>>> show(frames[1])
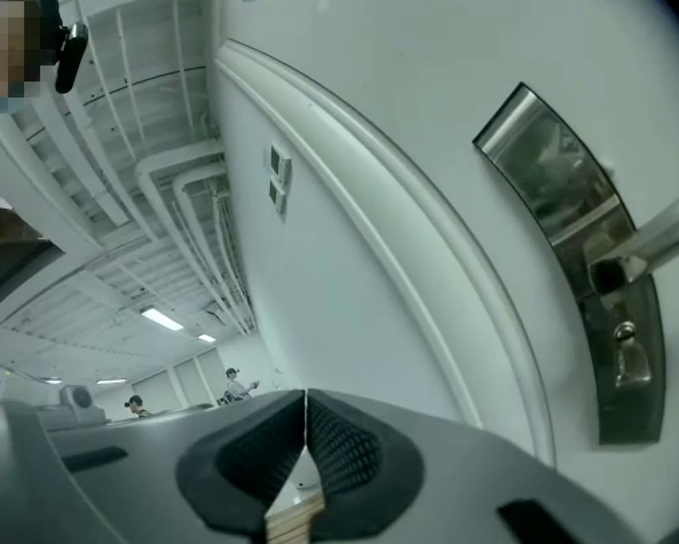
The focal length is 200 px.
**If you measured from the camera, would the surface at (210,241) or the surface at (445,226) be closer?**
the surface at (445,226)

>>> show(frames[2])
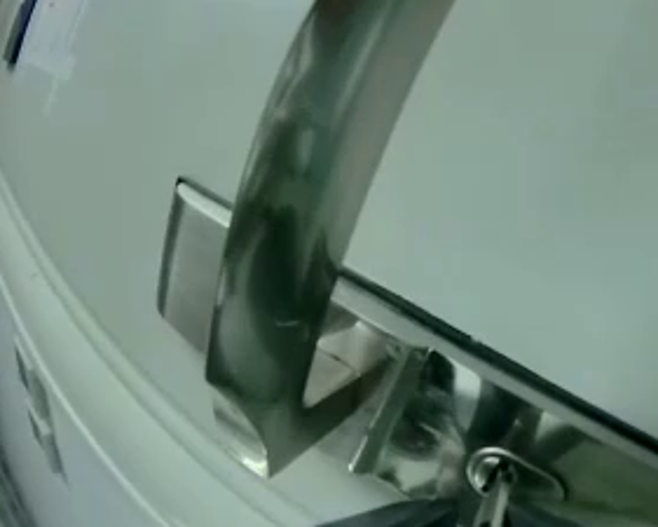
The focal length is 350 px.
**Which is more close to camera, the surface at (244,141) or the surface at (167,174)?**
the surface at (244,141)

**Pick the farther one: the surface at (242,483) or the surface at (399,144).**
the surface at (242,483)

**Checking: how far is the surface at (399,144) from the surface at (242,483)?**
approx. 0.197 m

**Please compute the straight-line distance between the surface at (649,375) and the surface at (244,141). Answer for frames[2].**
approx. 0.185 m

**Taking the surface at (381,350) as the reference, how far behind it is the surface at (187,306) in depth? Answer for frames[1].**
approx. 1.969 m

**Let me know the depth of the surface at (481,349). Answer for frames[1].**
approx. 0.201 m

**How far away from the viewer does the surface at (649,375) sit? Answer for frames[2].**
approx. 0.074 m

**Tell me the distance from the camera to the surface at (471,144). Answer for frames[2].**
approx. 0.107 m

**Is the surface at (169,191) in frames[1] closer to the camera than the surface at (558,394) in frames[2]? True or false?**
false

